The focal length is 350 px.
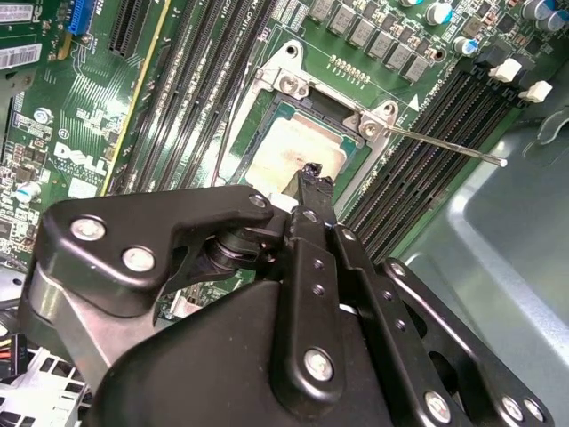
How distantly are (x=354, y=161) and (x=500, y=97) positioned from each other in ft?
0.248

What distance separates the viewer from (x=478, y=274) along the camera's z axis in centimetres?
16.7

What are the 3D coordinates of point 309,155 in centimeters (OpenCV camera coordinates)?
(1.3, -2.8, 17.8)

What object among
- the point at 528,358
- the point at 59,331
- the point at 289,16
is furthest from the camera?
the point at 289,16

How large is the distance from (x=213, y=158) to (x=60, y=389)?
192mm

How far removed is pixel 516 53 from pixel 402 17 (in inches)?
2.15

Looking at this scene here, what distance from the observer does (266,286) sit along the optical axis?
0.085 metres

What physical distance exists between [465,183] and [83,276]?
0.197 meters

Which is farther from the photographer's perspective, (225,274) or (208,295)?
(208,295)

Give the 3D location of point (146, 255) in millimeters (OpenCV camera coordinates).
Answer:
(-28, 9, 70)

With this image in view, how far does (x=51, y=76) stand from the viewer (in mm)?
161

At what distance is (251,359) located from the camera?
65 millimetres

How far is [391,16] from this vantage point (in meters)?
0.155

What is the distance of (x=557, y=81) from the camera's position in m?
0.170

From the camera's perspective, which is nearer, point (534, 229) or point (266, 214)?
point (266, 214)

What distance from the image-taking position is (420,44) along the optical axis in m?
0.161

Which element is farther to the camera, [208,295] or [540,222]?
[208,295]

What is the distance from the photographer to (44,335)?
7.2 cm

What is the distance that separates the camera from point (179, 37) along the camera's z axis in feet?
0.504

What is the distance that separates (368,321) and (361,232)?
0.411 feet

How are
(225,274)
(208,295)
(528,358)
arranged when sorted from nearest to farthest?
1. (225,274)
2. (528,358)
3. (208,295)

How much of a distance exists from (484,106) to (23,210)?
0.827ft

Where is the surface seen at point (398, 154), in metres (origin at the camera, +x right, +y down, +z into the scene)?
(0.060, -0.030, 0.184)
